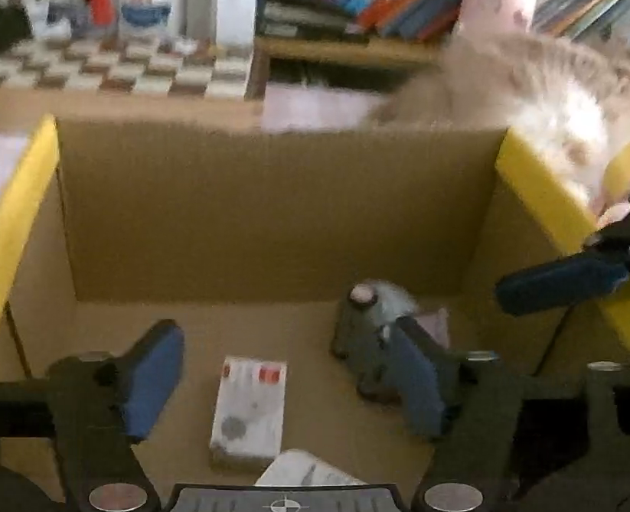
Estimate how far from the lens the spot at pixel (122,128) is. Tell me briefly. Its depth is about 9.8 inches.
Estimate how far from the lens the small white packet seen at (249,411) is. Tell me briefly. Its depth is about 9.9 inches.
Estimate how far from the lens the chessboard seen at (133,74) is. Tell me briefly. Its depth is about 18.3 inches.
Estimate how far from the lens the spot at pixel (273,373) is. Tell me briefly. Its depth is about 10.6 inches.
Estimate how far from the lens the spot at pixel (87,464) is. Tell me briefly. Its depth is about 2.7 inches.
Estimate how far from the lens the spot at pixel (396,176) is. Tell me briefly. Its depth is about 11.1 inches.
